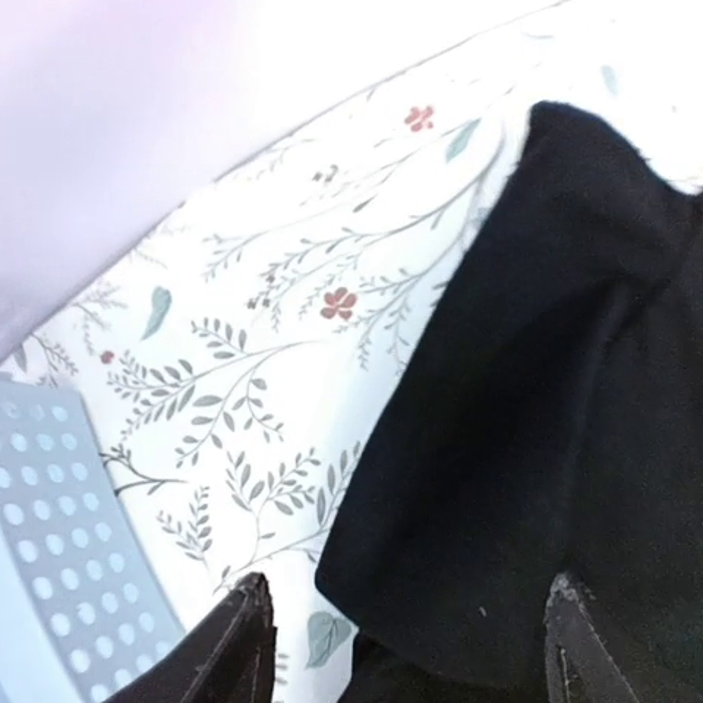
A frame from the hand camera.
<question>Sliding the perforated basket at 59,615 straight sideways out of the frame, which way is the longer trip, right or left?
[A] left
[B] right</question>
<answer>[B]</answer>
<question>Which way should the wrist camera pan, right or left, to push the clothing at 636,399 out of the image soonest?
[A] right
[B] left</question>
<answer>[B]</answer>
